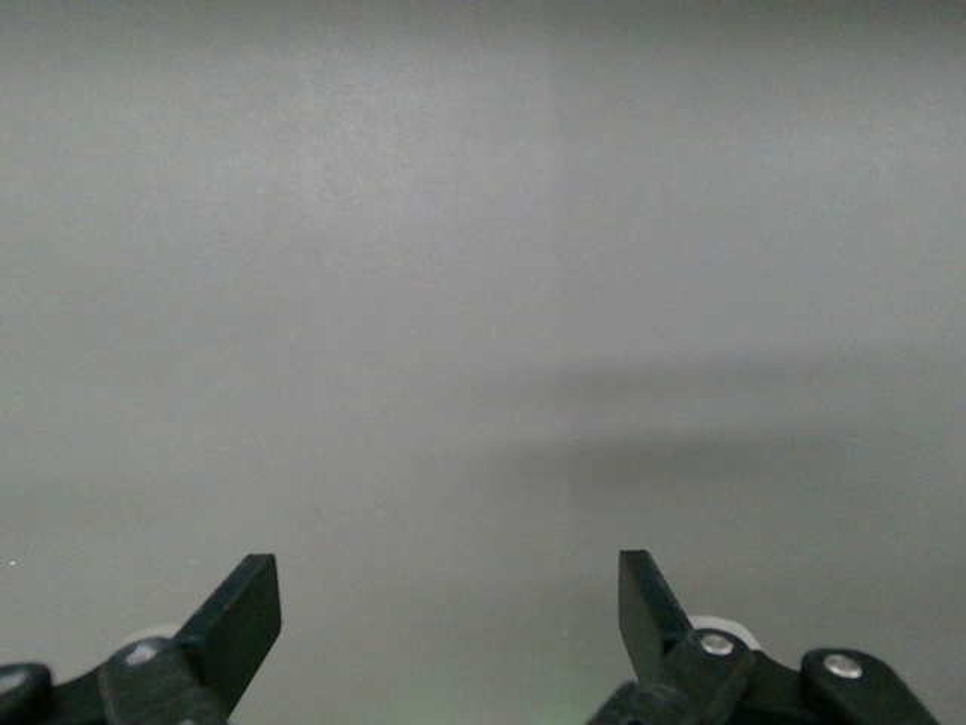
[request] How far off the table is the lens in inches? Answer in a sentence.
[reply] The lens's height over the table is 21.2 in.
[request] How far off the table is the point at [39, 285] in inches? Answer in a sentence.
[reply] Measured up from the table, the point at [39, 285] is at 0.0 in.
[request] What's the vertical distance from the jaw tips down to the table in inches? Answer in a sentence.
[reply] The tool tip's height over the table is 15.4 in.
